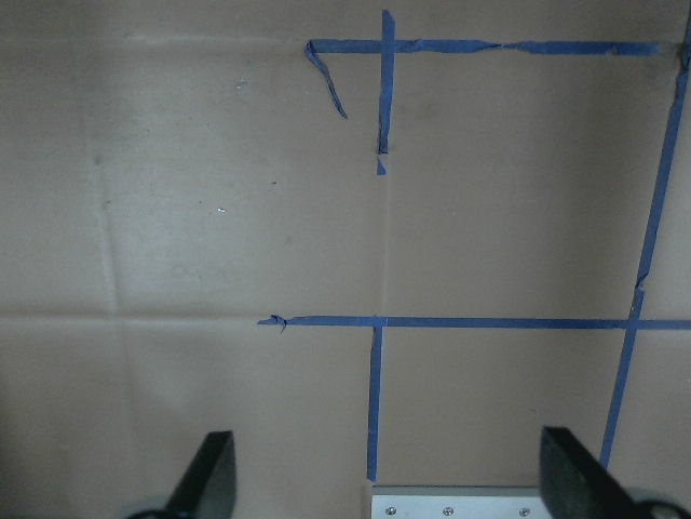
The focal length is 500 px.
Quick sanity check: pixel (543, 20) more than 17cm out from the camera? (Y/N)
Y

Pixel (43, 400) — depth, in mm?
506mm

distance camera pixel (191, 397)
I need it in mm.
503mm

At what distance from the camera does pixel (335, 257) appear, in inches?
17.9in

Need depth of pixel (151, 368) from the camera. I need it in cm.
49.3cm

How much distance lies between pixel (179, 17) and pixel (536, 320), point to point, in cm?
40.3cm

